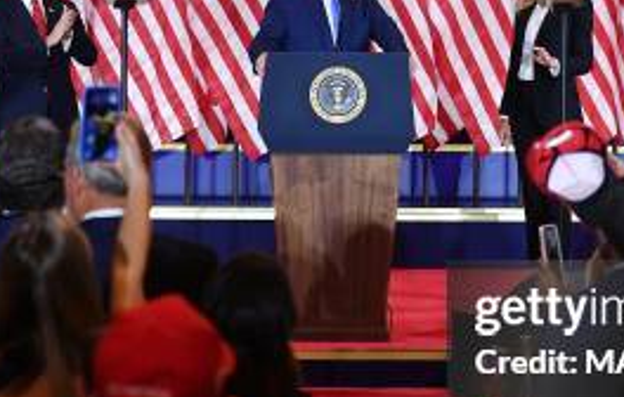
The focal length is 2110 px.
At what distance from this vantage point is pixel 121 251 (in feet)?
14.4

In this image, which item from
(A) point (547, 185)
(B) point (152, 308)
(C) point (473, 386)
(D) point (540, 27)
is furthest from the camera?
(D) point (540, 27)

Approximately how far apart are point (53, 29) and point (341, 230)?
2.48 m

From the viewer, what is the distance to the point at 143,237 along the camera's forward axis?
4.37 metres

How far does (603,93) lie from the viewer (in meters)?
11.5

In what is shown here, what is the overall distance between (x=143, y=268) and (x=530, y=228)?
17.1 ft

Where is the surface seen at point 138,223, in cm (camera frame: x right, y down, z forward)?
(-36, 5, 436)

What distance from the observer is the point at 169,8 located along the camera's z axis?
11.5m

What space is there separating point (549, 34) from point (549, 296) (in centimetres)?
417

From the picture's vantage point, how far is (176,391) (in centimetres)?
286

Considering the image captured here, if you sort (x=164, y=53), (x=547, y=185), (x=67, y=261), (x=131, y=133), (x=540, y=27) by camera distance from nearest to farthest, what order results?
1. (x=67, y=261)
2. (x=131, y=133)
3. (x=547, y=185)
4. (x=540, y=27)
5. (x=164, y=53)

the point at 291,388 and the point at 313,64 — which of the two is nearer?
the point at 291,388

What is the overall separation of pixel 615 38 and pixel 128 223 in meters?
7.61

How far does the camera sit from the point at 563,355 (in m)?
4.50

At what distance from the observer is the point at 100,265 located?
4.64 m

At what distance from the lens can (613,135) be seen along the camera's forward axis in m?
11.5

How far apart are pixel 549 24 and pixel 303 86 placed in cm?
178

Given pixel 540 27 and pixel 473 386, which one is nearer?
pixel 473 386

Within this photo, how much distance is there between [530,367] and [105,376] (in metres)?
2.11

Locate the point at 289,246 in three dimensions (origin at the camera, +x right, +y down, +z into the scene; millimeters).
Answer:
(-83, 180, 7811)

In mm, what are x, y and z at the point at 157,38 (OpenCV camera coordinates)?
(-842, -868, 11446)

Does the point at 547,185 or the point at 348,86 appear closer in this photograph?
the point at 547,185

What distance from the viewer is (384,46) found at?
8821 mm
